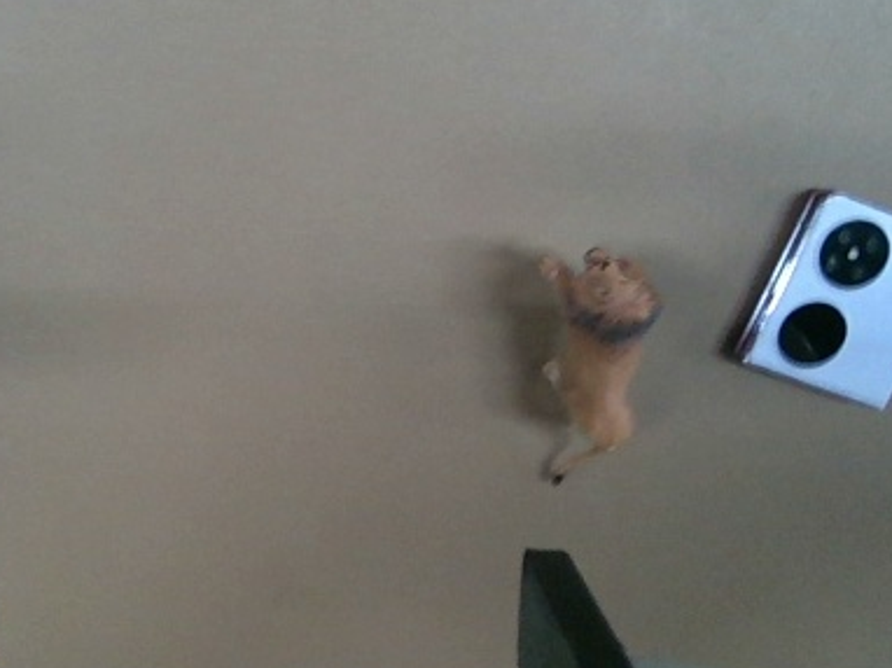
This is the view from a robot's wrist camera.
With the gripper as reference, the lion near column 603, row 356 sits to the right.
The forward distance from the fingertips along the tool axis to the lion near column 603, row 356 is 19.4 centimetres.
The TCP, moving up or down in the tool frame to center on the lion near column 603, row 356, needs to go 0.7 centimetres up.
